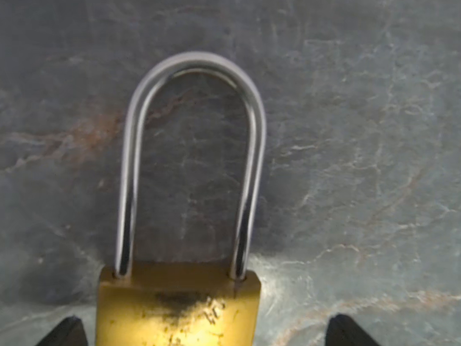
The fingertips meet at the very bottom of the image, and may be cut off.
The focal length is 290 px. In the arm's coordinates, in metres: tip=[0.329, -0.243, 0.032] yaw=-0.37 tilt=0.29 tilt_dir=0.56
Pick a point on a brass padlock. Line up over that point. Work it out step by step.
Brass padlock: pixel (176, 344)
Spot straight below the gripper: (195, 329)
Gap right in the image ≈ -0.007 m
Gap up in the image ≈ -0.005 m
Image right, in the arm's axes = (cos(yaw), sin(yaw)) = (cos(-0.37), sin(-0.37)) = (0.932, -0.362)
Image up, in the arm's axes = (-sin(yaw), cos(yaw)) = (0.362, 0.932)
Move = gap right · image right + gap up · image up = -0.007 · (0.932, -0.362) + (-0.005) · (0.362, 0.932) = (-0.008, -0.002) m
Target = tip + move = (0.329, -0.243) + (-0.008, -0.002) = (0.321, -0.245) m
Distance to move = √((-0.008)² + (-0.002)²) = 0.008 m
Lined up before moving (within 0.02 m)? 0.008 < 0.02, so yes
